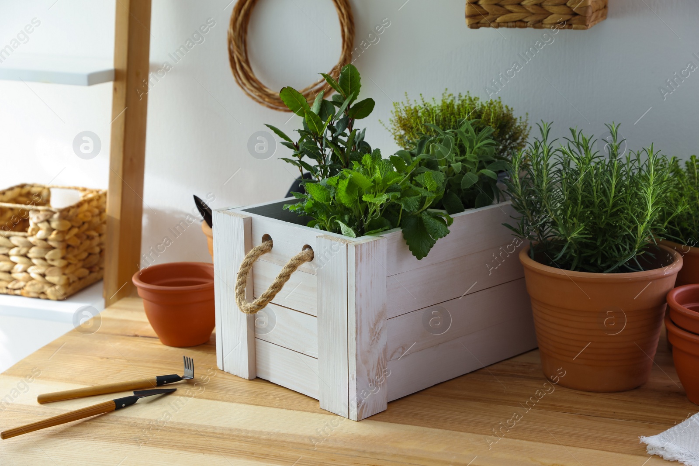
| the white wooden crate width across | 19.6 cm |
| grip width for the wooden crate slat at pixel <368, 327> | 3.9 cm |
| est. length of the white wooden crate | 34.9 cm |
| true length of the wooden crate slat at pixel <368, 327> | 18.7 cm |
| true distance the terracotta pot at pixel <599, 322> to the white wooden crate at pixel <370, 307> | 25.5 cm |
